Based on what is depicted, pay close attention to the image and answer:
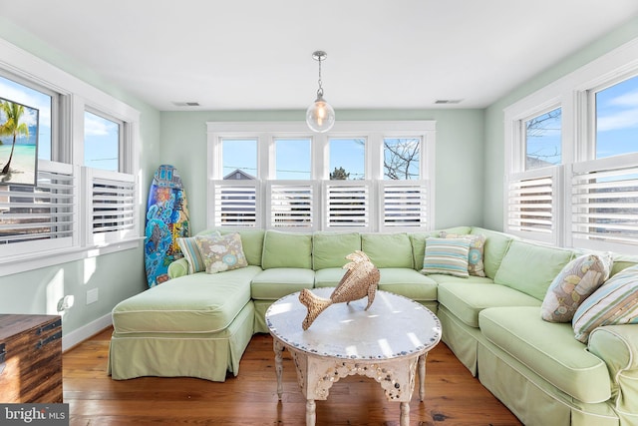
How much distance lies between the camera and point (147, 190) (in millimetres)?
3709

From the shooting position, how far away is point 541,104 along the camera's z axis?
290cm

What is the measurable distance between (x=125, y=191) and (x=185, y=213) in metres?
0.72

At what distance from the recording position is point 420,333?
165 centimetres

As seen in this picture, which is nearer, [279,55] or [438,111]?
[279,55]

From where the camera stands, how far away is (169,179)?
12.3 feet

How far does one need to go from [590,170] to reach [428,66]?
60.9 inches

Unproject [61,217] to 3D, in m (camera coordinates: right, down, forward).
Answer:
(-2.16, 0.04, 2.55)

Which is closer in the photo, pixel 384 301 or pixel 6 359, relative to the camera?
pixel 6 359

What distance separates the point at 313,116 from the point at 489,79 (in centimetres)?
197

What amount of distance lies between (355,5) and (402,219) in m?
2.57

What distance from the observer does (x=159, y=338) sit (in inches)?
84.4

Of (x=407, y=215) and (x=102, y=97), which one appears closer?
(x=102, y=97)

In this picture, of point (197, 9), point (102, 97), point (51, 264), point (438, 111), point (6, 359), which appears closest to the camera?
point (6, 359)

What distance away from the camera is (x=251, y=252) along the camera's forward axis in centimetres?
348

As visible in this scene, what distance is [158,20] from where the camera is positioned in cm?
204

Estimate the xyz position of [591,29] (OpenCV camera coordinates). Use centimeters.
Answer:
(194, -130, 216)

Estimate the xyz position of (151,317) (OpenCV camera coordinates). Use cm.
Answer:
(-116, 72, 210)

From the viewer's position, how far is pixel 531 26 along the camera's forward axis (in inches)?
83.0

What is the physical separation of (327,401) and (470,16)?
8.72ft

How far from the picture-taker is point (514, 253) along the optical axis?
106 inches

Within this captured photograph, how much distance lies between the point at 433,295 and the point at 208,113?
3413mm

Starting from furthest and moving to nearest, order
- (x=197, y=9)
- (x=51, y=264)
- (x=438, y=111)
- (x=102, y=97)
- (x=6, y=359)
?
1. (x=438, y=111)
2. (x=102, y=97)
3. (x=51, y=264)
4. (x=197, y=9)
5. (x=6, y=359)
